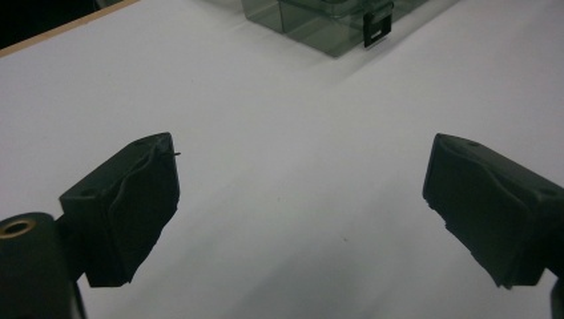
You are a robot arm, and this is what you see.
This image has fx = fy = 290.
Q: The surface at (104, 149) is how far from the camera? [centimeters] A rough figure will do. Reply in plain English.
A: Maybe 19 cm.
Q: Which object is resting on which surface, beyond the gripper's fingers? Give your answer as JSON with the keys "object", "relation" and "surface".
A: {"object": "clear plastic box", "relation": "on", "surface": "white tabletop"}
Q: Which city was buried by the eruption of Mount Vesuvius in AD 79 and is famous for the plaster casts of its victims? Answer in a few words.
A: Pompeii
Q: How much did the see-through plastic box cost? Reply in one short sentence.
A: The photo can't tell me what the box cost.
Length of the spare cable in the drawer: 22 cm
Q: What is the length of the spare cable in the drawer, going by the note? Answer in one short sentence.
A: The spare cable is 22 cm long.
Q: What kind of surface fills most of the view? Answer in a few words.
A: A plain, pale tabletop
